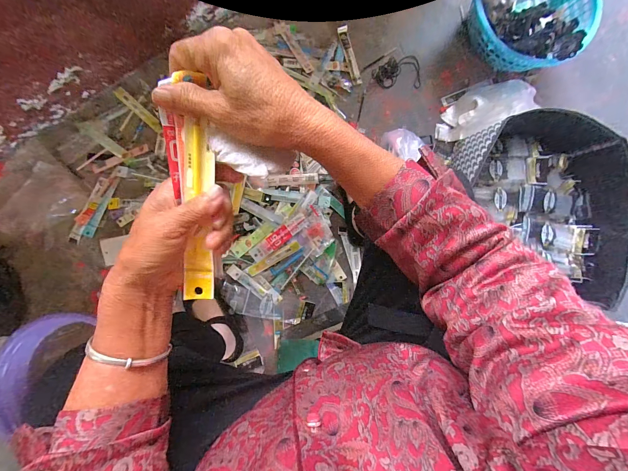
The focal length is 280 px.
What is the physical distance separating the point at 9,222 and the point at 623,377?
108.2 cm

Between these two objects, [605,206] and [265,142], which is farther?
[605,206]

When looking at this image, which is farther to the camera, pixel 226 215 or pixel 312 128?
pixel 226 215

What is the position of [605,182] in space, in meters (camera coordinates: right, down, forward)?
(0.682, -0.125, 0.644)

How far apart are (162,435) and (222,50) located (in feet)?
1.02

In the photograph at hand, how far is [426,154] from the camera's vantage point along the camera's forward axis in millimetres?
218

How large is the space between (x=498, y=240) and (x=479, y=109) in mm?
671

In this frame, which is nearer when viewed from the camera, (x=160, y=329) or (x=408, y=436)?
(x=408, y=436)

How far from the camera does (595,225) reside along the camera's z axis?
660 mm

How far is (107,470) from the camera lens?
204 mm

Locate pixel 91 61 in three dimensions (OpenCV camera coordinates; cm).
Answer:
(-51.8, -40.6, 64.1)

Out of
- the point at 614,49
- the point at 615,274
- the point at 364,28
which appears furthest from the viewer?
the point at 614,49

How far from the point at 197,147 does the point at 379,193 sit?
0.15m

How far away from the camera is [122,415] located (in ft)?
0.71

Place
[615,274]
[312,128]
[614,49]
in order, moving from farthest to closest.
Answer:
[614,49] → [615,274] → [312,128]

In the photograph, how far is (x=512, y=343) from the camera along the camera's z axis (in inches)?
6.61

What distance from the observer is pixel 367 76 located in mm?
761

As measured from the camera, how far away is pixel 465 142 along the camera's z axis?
69.6cm

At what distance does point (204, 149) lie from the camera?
227 mm

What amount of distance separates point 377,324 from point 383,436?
0.18m

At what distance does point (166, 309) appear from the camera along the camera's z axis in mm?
248

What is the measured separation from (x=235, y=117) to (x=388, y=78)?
0.71 meters

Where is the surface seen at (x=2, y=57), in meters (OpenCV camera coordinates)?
(-0.632, -0.360, 0.558)
